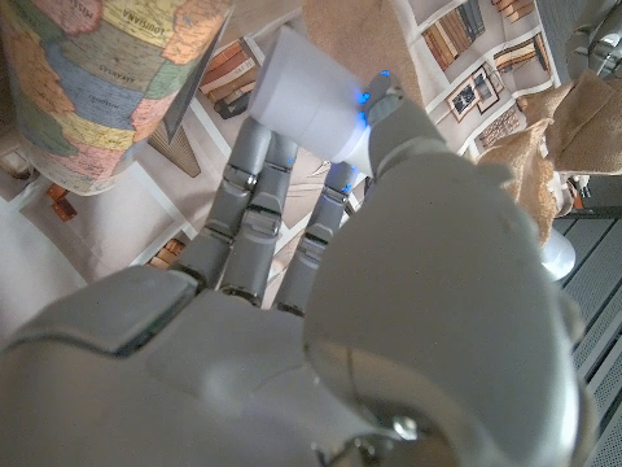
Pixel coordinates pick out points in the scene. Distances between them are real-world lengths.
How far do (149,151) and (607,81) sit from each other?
623 millimetres

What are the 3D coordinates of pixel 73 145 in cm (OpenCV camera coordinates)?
(-23.7, -8.0, 29.2)

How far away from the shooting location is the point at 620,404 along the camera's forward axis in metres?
1.040

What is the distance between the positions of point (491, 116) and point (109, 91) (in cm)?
91.4

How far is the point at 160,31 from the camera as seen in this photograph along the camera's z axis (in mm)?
183

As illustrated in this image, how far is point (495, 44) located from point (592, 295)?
1.268 metres

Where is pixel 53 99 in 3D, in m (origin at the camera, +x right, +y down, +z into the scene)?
(-0.208, -0.100, 0.237)

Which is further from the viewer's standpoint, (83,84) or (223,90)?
(223,90)

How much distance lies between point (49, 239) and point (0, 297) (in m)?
0.108

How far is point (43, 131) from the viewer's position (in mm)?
283

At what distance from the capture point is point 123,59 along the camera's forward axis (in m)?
0.197

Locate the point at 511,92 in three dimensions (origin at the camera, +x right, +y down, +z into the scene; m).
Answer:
(0.593, -0.383, 0.862)

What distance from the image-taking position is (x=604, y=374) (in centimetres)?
113.6

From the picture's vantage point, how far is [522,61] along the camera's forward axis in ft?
2.725

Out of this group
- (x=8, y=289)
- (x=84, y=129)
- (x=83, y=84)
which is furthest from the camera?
(x=8, y=289)

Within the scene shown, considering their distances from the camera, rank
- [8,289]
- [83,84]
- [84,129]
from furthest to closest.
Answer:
[8,289]
[84,129]
[83,84]

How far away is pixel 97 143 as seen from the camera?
28.7 cm

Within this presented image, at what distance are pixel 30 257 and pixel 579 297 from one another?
6.652 ft

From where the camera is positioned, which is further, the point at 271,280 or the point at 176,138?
the point at 271,280

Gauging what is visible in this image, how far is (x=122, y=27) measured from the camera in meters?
0.177

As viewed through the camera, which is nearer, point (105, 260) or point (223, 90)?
point (105, 260)

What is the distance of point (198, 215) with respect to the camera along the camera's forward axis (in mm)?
562

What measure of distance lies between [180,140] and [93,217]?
19.3 cm
